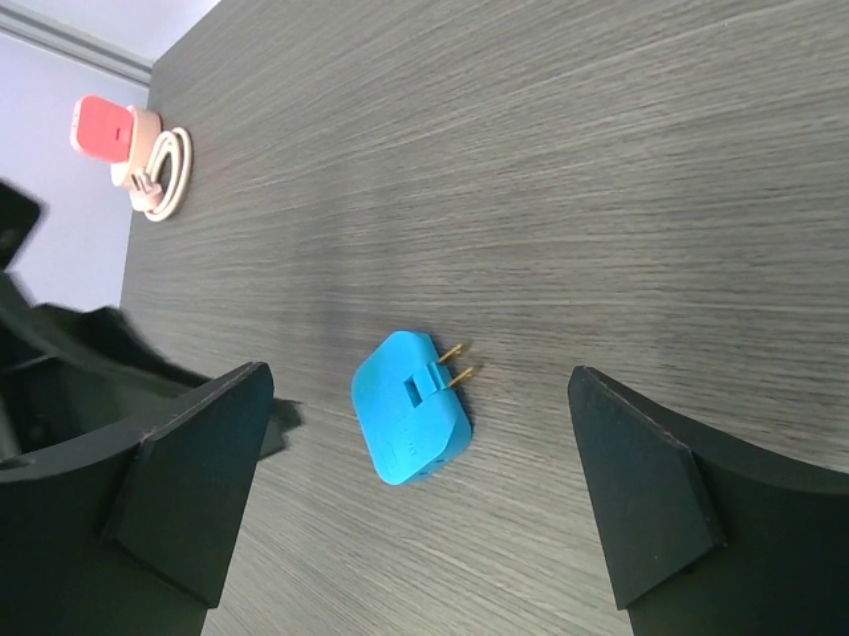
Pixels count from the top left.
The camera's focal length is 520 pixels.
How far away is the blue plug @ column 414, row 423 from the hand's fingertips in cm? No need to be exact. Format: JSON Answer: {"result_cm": 10}
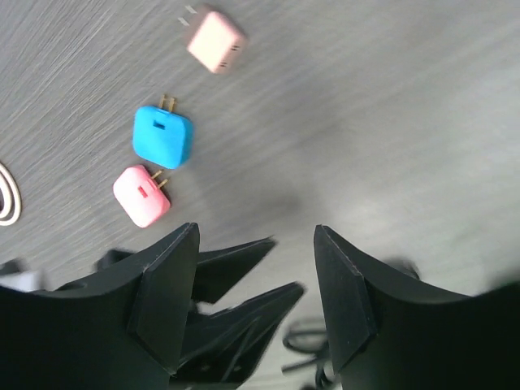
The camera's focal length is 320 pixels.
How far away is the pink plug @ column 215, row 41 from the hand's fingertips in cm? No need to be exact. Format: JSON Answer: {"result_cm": 20}
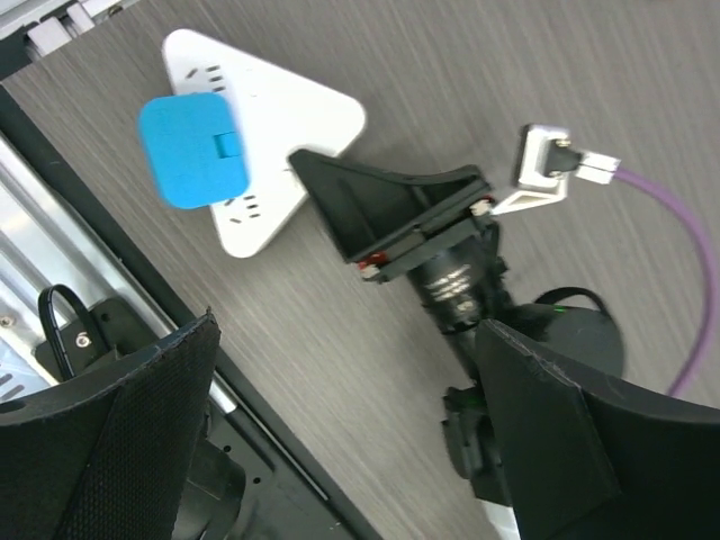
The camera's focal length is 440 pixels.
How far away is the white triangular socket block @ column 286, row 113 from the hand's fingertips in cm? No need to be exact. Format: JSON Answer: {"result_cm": 19}
